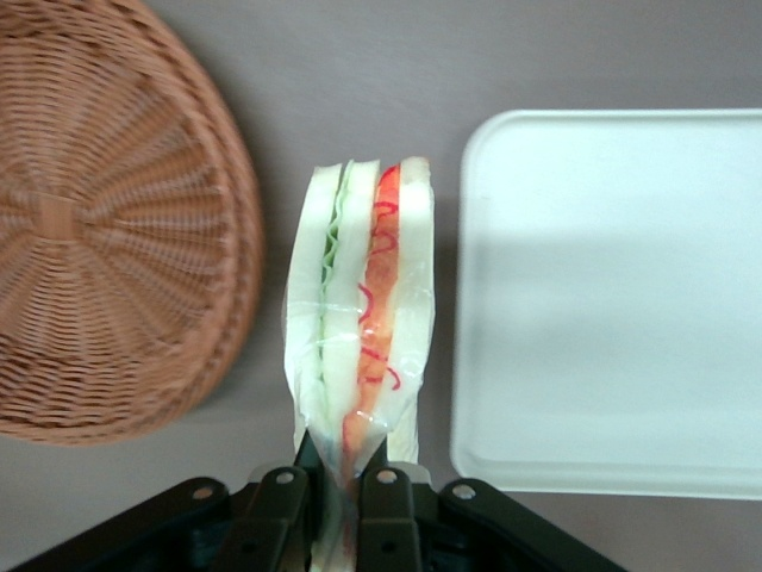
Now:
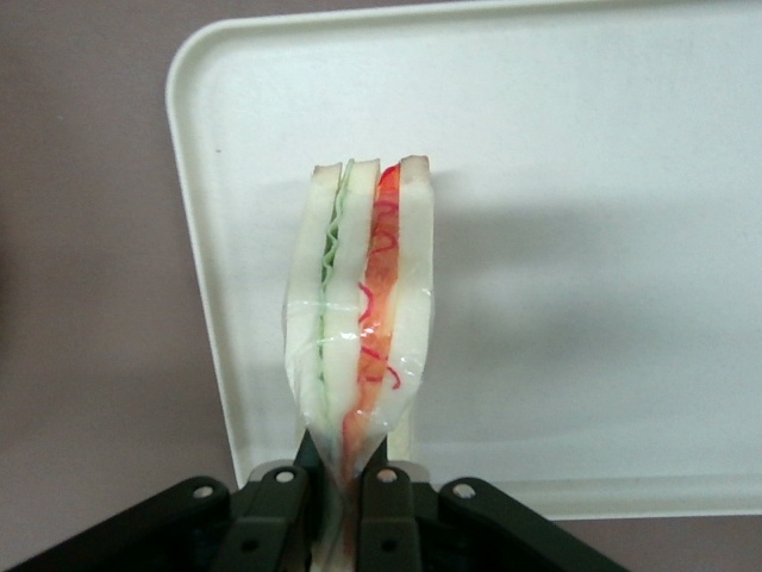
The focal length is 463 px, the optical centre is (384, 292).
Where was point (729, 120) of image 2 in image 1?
out of view
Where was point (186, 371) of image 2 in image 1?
hidden
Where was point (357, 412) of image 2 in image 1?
moved
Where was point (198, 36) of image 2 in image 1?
[499, 120]
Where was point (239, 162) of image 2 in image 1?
[501, 206]
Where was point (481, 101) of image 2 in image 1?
[689, 175]
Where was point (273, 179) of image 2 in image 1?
[523, 219]
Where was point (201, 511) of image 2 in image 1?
on the gripper
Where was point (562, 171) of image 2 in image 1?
[742, 228]
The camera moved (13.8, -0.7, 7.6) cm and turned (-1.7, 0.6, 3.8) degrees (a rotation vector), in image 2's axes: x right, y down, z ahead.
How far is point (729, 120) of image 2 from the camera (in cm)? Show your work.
Match in image 1: out of view, so can't triangulate
Depth ≈ 21.0 cm
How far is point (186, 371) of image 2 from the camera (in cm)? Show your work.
Match in image 1: hidden, so can't triangulate
Depth ≈ 25.9 cm
